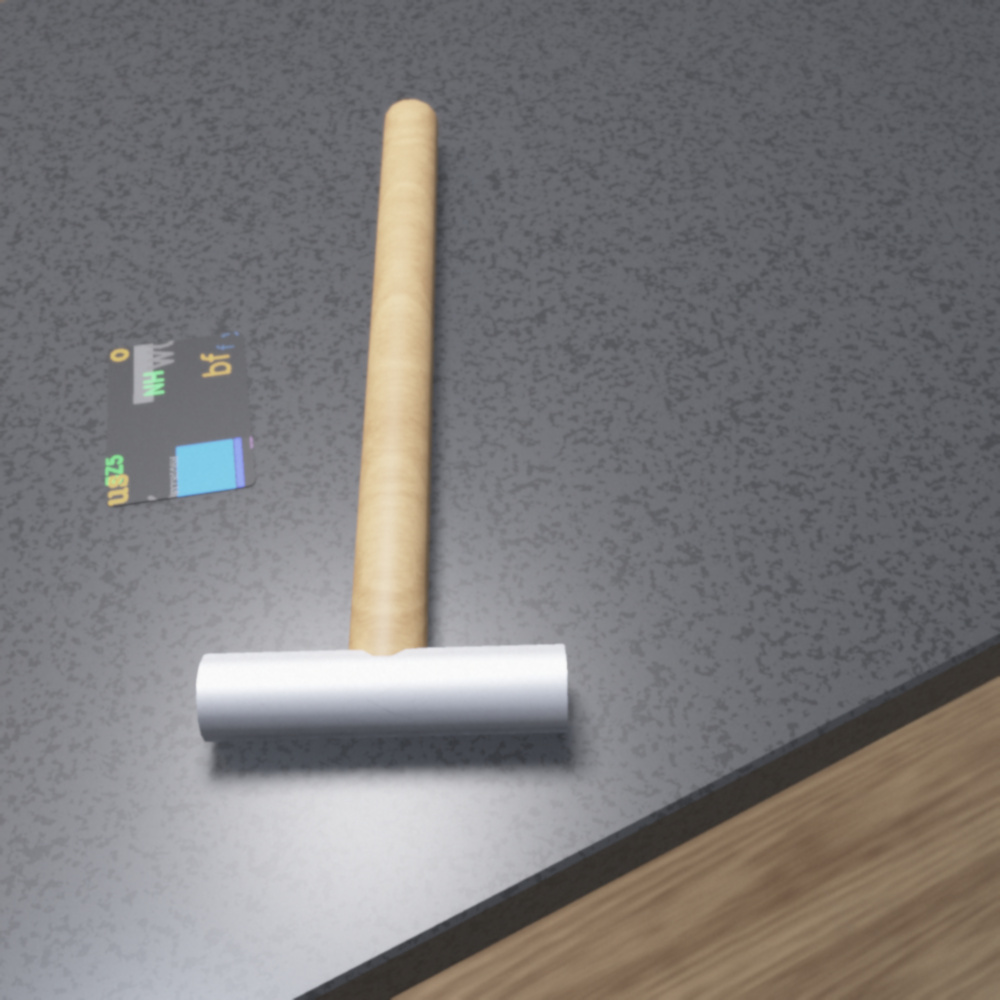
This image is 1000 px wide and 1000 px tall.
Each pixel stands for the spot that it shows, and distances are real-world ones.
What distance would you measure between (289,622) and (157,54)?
0.380m

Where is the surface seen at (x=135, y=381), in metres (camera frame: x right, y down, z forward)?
(-0.143, -0.046, 0.520)

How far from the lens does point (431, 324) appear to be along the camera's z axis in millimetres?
515

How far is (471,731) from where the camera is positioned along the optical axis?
40.0 cm

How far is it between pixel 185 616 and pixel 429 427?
0.356ft

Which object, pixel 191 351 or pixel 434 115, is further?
pixel 434 115

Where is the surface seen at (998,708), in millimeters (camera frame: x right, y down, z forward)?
(556, 233, 1479)

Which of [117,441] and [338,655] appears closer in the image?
[338,655]

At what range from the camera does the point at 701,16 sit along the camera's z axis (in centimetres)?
70.0

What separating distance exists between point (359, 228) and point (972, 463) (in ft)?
0.906

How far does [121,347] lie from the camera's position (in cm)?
53.5

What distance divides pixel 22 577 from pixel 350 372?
14.6 centimetres

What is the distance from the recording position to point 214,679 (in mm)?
395

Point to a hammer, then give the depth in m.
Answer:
[391, 536], 0.432 m

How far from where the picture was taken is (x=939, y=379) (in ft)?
1.683

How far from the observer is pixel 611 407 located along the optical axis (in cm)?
50.6

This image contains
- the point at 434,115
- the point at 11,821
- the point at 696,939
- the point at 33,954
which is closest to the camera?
the point at 33,954

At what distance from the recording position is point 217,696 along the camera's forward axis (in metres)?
0.394
